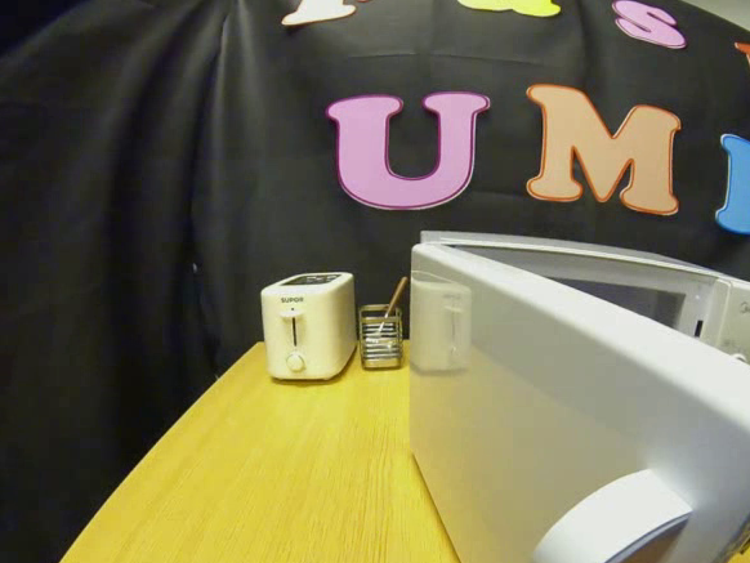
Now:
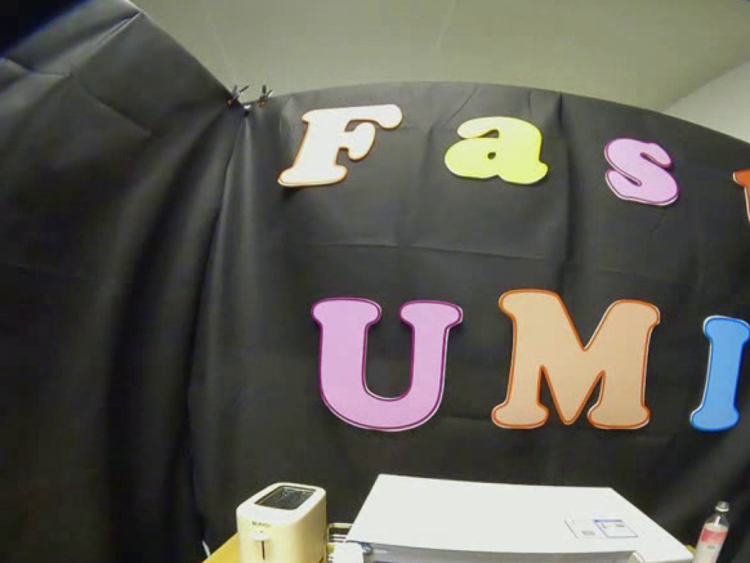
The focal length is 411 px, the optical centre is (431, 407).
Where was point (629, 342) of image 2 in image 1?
[654, 139]
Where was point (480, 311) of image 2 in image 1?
[505, 104]
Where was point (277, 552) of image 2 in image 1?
[311, 331]
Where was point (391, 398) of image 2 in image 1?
[417, 177]
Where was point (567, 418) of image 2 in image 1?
[601, 195]
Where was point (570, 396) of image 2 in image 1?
[602, 176]
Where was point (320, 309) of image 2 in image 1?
[335, 109]
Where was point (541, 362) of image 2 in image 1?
[572, 143]
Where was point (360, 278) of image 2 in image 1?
[377, 83]
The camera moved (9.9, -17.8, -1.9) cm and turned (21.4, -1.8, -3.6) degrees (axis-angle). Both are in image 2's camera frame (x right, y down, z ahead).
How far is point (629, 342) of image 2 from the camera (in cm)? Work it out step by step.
Match in image 1: (654, 139)
Lens distortion: too large to triangulate
Estimated depth ≈ 77.1 cm
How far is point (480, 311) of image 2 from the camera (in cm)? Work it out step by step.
Match in image 1: (505, 104)
Lens distortion: too large to triangulate
Estimated depth ≈ 78.3 cm
